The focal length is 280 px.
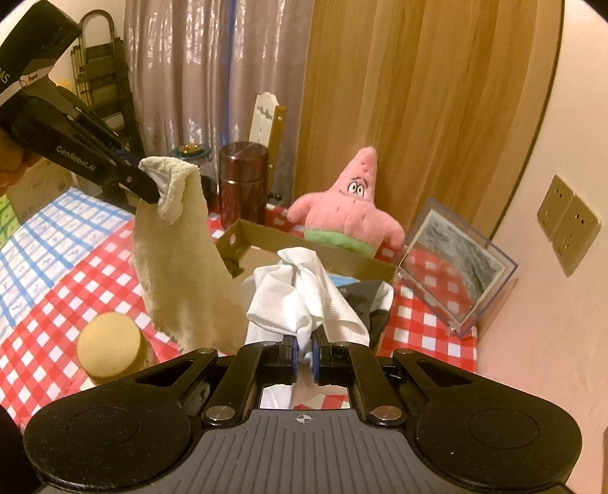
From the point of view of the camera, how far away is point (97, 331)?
26.9 centimetres

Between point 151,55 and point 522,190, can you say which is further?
point 151,55

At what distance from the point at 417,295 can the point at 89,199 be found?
1579 mm

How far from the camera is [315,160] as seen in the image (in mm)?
631

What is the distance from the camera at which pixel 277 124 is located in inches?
40.29

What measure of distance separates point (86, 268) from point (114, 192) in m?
1.671

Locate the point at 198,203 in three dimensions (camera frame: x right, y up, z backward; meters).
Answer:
(-0.087, 0.049, -0.220)

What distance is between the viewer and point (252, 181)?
22.49 inches

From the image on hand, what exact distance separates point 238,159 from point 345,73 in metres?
0.286

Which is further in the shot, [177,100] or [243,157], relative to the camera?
[177,100]

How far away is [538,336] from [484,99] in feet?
1.428

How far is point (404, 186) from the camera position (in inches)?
23.11

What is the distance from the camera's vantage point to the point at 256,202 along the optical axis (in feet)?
2.011

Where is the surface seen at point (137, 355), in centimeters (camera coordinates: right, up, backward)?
(-18.4, -10.2, -26.4)

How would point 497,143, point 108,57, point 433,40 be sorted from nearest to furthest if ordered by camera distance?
1. point 433,40
2. point 497,143
3. point 108,57

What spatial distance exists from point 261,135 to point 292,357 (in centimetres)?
124.9

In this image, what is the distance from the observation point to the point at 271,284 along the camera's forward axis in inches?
5.74

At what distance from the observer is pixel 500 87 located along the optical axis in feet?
1.213

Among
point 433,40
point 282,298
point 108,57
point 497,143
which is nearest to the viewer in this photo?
point 282,298

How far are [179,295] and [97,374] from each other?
138 millimetres

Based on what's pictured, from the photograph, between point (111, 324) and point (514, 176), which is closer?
point (111, 324)

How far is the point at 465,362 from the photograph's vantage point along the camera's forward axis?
43.3 centimetres

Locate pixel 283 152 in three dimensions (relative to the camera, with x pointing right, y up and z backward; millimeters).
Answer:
(-112, 603, -1469)
